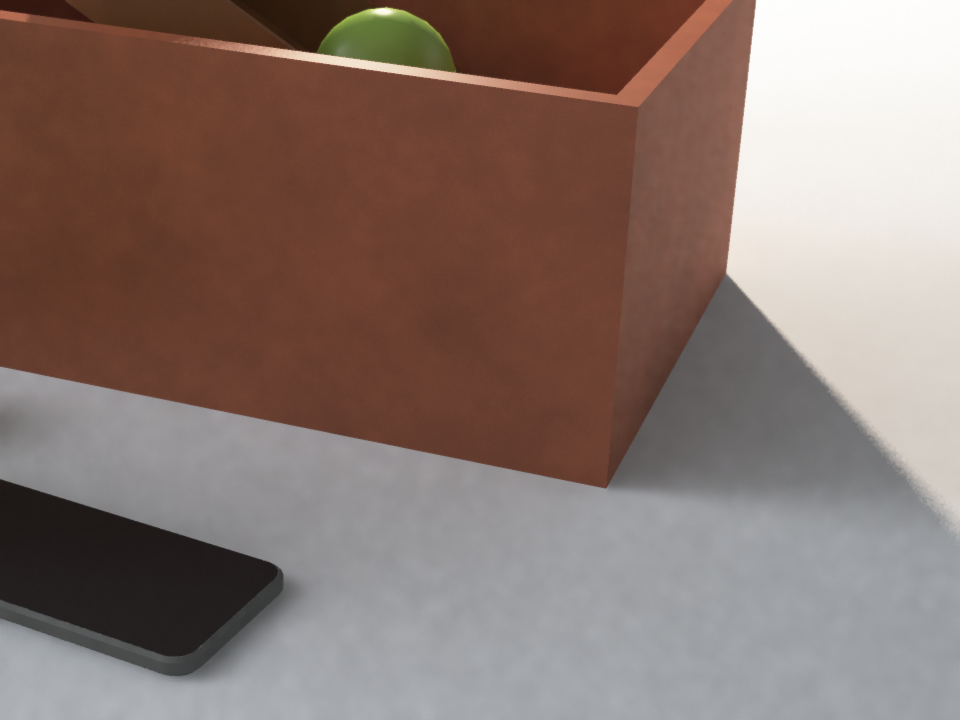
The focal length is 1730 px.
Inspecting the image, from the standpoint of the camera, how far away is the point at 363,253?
0.736 metres

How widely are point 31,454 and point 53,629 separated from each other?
0.465 feet

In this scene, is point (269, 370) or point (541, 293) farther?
point (269, 370)

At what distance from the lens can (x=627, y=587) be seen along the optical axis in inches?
26.58

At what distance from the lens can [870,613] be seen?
66.6 centimetres

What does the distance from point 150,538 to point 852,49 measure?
2.964 feet

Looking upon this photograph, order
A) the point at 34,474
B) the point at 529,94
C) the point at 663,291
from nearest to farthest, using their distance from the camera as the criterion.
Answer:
1. the point at 529,94
2. the point at 34,474
3. the point at 663,291

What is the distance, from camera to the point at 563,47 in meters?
0.933

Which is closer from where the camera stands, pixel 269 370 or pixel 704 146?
pixel 269 370

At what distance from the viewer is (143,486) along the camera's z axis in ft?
2.393

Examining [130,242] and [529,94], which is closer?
[529,94]

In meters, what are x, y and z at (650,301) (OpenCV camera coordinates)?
(0.075, -0.026, 0.765)

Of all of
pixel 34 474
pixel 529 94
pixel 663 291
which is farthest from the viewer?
pixel 663 291

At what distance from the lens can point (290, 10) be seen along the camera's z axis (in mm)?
932

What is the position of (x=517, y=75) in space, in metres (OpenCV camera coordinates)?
(0.021, -0.155, 0.948)

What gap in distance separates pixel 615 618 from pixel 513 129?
0.645ft

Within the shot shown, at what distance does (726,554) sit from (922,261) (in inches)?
14.14

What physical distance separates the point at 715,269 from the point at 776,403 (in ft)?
0.412

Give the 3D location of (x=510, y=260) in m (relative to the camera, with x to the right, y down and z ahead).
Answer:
(0.013, -0.041, 0.715)

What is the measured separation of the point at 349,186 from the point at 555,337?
107 millimetres

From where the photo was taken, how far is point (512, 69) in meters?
0.947

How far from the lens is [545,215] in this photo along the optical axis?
2.301 feet

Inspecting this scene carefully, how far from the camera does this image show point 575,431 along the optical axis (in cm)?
73.7
